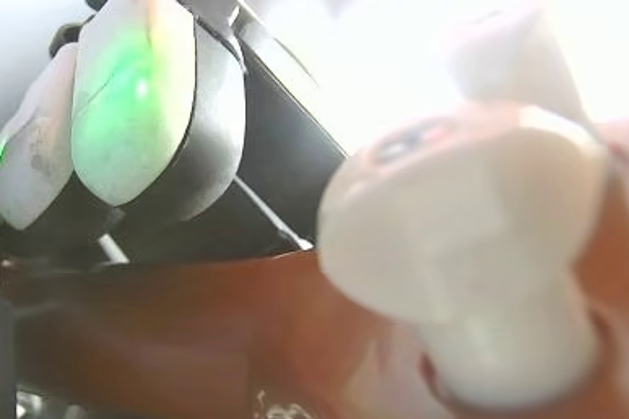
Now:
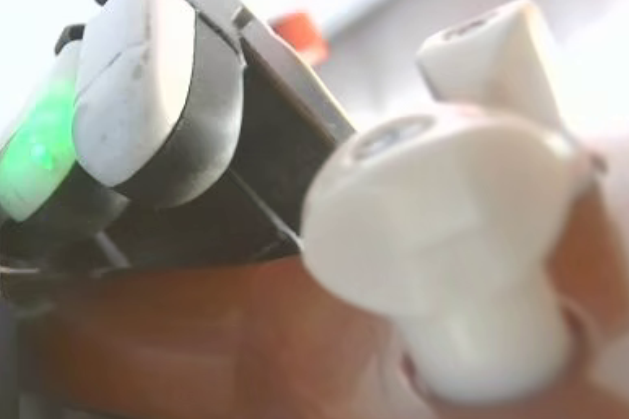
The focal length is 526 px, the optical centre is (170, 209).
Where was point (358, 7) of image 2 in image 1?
out of view
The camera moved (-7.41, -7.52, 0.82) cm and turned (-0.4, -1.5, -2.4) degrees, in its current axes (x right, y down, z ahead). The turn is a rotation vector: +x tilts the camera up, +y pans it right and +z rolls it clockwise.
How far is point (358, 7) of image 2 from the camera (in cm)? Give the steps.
Same point in image 1: out of view, so can't triangulate
Estimated depth ~ 41.0 cm
